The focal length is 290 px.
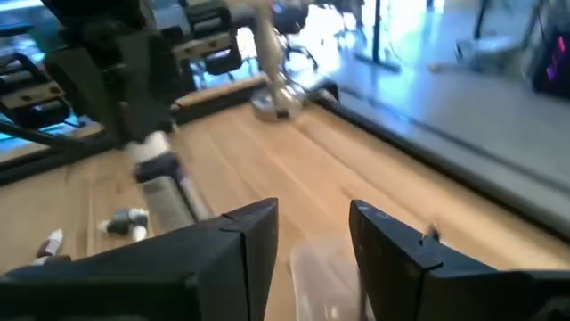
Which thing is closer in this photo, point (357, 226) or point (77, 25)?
point (357, 226)

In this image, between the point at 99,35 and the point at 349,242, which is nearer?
the point at 99,35

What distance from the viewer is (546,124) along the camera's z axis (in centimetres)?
191.8

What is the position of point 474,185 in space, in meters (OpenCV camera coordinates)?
(0.255, 0.033, 0.397)

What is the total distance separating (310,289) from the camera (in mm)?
314

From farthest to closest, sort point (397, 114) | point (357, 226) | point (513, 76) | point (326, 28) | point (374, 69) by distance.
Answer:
point (326, 28), point (374, 69), point (513, 76), point (397, 114), point (357, 226)

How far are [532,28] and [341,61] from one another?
1.75 metres

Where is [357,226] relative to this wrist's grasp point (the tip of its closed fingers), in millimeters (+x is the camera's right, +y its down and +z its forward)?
(12, 3, -14)

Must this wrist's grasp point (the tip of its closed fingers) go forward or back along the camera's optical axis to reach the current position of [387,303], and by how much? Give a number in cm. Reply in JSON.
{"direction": "back", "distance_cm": 3.4}

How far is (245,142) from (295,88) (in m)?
0.19

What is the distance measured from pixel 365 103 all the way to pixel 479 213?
7.230 ft

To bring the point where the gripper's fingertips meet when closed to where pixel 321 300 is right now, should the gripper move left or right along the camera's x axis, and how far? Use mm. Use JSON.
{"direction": "right", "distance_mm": 23}

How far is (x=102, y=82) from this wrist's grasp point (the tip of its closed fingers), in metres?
0.17

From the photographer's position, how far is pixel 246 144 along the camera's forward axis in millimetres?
577

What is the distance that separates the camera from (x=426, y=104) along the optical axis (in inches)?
91.21

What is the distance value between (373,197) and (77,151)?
1.964 feet

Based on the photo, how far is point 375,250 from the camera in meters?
0.08

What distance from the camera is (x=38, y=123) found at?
8.70 inches

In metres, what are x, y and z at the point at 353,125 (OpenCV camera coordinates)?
(0.127, -0.072, 0.586)

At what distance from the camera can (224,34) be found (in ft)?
0.76

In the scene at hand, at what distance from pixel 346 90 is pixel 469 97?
40.25 inches

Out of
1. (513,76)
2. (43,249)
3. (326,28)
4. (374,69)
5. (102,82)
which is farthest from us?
(326,28)

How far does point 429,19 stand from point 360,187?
437.2cm

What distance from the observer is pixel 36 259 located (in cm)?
38.1

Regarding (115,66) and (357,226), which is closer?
(357,226)

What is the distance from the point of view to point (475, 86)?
8.133 ft

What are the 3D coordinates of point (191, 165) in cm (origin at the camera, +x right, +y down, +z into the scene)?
(-18.4, 0.8, 53.8)
